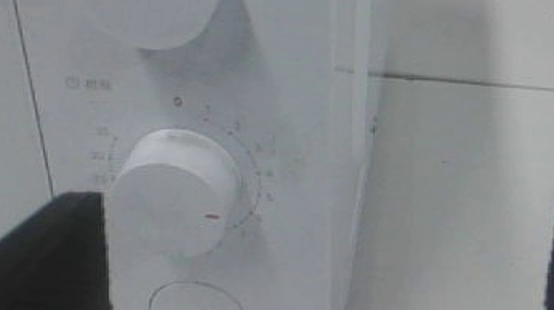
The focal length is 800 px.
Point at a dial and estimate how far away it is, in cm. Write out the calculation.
Position in the image: (175, 192)
Endpoints: (146, 248), (208, 137)
Size in the image = √((208 - 146)² + (248 - 137)²) = 127 px
Real size ≈ 4.0 cm
Depth = focal length · real size / size in the image = 800 · 4.0 / 127 = 25.2 cm
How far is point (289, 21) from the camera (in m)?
0.223
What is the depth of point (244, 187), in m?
0.253
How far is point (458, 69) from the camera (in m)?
0.533
